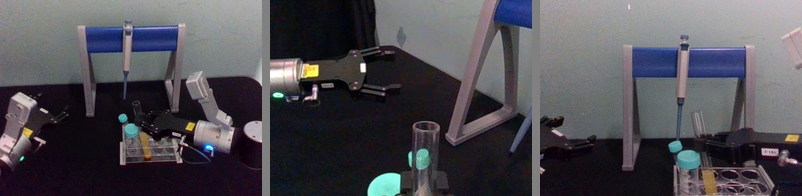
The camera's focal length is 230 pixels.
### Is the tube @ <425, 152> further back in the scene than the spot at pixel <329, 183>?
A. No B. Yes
A.

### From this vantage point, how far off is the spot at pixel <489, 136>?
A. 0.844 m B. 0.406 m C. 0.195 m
B.

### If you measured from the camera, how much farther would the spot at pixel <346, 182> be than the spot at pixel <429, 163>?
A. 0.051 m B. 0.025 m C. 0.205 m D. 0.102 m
C.

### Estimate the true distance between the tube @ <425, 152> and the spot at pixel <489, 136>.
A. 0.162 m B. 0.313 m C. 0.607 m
B.

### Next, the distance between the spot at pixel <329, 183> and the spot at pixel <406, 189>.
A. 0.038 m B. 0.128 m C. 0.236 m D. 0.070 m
C.

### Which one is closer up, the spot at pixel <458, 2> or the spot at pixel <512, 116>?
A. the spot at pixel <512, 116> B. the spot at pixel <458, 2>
A.

